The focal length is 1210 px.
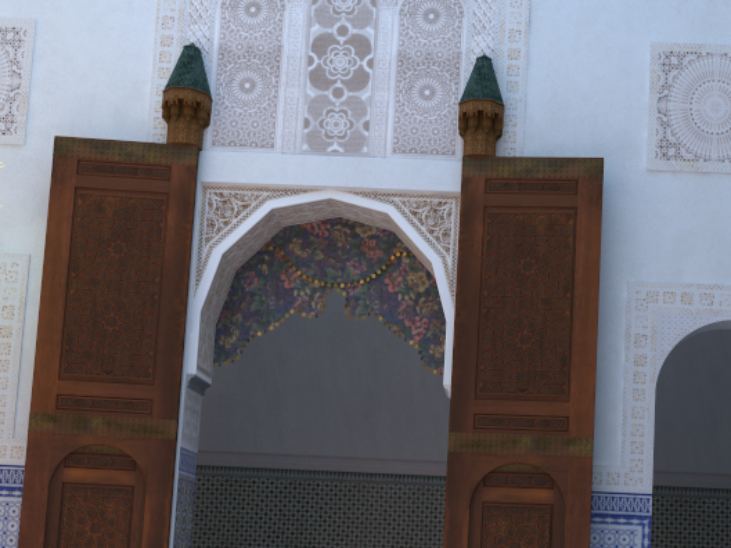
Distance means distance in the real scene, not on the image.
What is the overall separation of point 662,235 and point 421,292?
1058 mm

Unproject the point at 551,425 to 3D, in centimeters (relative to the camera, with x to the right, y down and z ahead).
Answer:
(73, 59, 468)

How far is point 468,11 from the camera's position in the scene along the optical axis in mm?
5250

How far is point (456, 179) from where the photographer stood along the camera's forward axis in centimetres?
507

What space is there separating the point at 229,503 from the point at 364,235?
8.16 feet

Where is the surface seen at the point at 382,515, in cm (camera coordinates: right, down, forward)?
(10, 141, 703)

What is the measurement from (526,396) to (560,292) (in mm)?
436

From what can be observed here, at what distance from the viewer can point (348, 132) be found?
518cm

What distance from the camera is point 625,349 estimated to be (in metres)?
4.83

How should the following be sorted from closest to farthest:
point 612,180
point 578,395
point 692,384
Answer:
point 578,395 → point 612,180 → point 692,384

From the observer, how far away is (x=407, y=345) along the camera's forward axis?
727 cm

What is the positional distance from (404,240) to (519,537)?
1384mm

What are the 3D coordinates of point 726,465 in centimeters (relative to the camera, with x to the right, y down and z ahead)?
(211, 111, 688)

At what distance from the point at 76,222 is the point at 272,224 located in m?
0.78

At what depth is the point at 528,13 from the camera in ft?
17.1

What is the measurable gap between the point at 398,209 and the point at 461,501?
1.24 metres

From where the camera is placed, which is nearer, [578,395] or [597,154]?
[578,395]

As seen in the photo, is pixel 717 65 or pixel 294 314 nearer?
pixel 717 65

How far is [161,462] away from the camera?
191 inches

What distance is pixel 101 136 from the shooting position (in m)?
5.30

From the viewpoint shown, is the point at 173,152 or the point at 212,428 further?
the point at 212,428

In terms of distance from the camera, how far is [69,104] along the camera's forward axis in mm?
5351

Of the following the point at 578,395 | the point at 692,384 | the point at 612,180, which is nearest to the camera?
the point at 578,395
